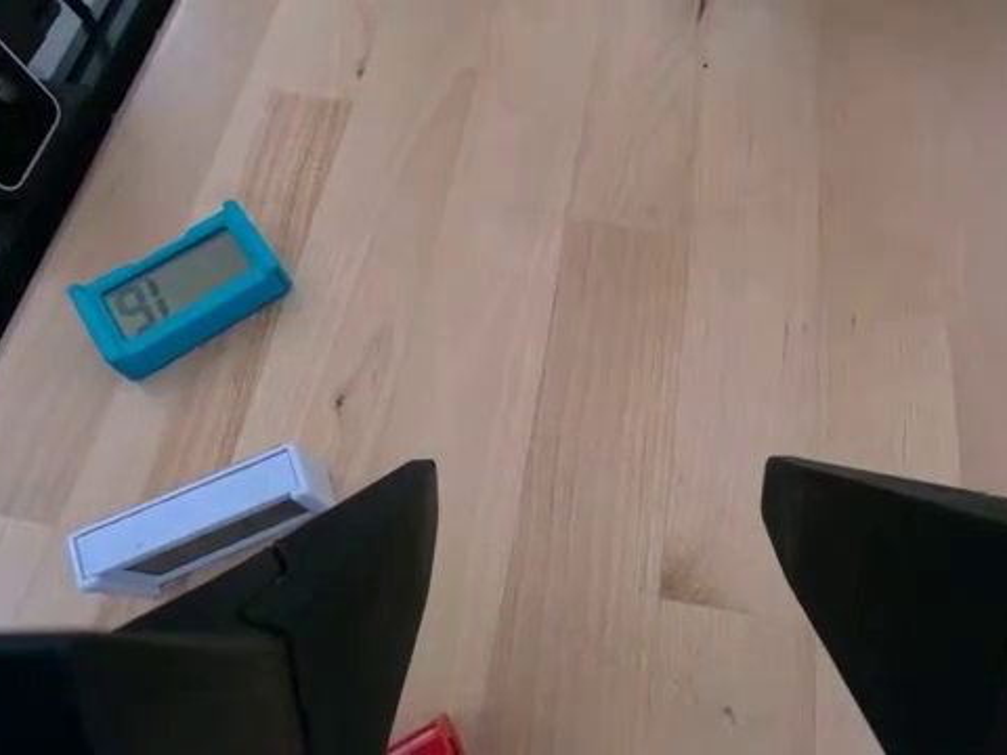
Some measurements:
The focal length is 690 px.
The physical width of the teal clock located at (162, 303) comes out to 4cm.
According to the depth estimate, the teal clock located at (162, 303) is 23cm from the camera.
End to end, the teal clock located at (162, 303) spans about 6cm.
